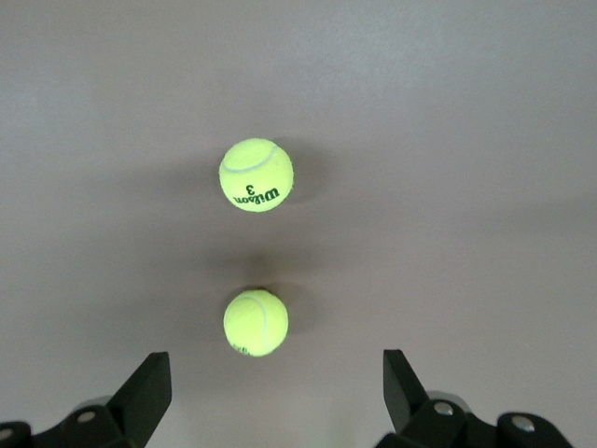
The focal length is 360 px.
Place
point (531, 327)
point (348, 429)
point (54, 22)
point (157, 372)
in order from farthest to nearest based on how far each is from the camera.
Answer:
point (348, 429) → point (531, 327) → point (54, 22) → point (157, 372)

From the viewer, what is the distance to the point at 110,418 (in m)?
0.103

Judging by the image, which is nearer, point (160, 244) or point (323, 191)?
point (323, 191)

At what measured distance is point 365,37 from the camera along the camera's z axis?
0.322 meters

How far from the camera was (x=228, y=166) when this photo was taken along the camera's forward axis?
1.026 feet

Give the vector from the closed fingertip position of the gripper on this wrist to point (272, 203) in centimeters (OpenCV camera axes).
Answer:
(-1.4, -8.0, 16.0)

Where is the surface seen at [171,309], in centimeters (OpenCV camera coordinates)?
(-15.0, 9.7, 41.7)

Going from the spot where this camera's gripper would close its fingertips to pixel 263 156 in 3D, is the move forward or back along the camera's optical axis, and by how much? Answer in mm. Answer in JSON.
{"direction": "forward", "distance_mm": 144}

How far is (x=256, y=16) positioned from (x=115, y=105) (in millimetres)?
159

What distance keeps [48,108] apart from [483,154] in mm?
428

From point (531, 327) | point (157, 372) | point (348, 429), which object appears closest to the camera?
point (157, 372)

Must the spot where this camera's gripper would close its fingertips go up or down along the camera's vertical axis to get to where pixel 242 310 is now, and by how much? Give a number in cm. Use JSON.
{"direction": "down", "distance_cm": 2.6}

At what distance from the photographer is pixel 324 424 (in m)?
0.465

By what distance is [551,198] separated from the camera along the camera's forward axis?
36.3 centimetres

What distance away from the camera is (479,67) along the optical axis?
0.327m

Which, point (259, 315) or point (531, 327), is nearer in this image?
point (259, 315)

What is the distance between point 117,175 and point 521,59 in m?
0.404

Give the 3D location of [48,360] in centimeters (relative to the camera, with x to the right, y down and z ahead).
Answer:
(-31.4, 16.9, 44.6)

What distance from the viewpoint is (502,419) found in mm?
99

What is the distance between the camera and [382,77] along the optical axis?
332 mm

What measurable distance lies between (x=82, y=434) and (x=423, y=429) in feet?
0.299

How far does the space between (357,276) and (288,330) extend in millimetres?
105

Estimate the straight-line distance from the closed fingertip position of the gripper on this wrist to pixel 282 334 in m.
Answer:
0.212

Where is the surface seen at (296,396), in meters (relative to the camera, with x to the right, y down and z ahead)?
(-0.006, 0.215, 0.452)

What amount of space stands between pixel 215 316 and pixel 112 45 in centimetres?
29.6

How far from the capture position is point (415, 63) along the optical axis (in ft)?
1.074
